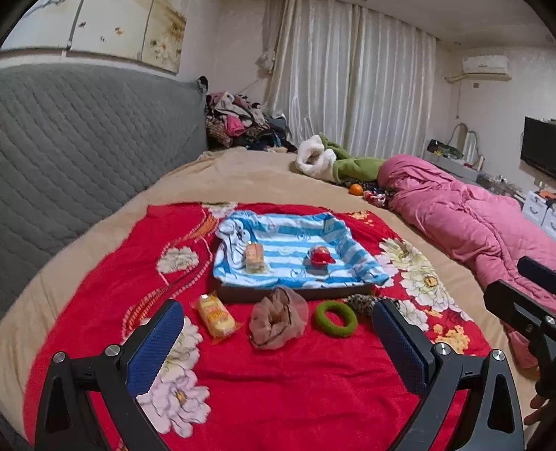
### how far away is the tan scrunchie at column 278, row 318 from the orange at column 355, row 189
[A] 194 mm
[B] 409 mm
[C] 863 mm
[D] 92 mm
C

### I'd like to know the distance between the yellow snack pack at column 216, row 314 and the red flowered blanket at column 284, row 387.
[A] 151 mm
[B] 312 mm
A

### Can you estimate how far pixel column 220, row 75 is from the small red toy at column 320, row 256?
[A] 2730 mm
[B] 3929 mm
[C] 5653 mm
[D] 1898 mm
A

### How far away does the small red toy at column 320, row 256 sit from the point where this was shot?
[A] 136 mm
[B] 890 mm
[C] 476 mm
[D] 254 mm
C

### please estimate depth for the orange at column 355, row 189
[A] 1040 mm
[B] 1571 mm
A

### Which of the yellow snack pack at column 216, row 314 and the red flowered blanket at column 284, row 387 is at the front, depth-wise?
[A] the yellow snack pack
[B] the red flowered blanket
B

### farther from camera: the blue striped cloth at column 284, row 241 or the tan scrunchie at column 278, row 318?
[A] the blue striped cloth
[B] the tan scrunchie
A

